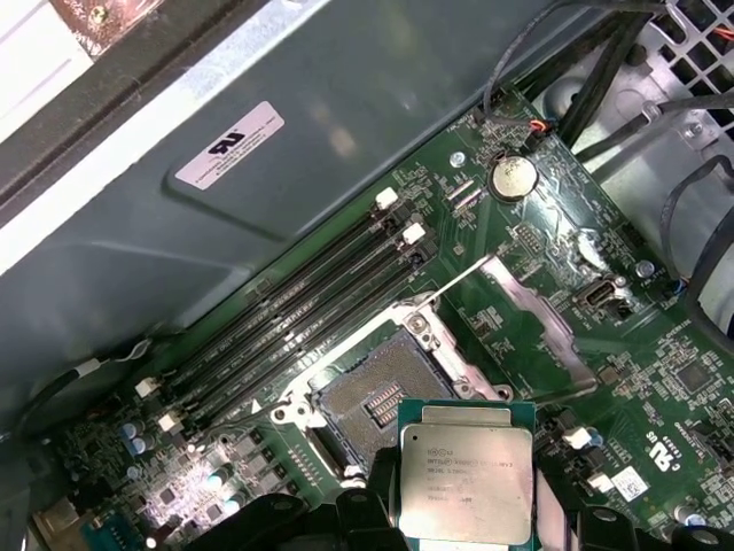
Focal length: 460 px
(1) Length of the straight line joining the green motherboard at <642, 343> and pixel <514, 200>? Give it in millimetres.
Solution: roughly 89 mm
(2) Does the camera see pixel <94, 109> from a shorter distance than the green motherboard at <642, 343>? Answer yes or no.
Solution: yes
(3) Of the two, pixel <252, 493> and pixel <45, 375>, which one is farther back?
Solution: pixel <252, 493>
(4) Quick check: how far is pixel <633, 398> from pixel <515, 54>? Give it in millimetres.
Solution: roughly 166 mm
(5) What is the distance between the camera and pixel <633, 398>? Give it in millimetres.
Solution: roughly 209 mm
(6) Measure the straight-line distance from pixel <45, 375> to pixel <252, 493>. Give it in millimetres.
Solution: roughly 110 mm
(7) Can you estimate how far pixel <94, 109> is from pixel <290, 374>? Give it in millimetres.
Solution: roughly 167 mm
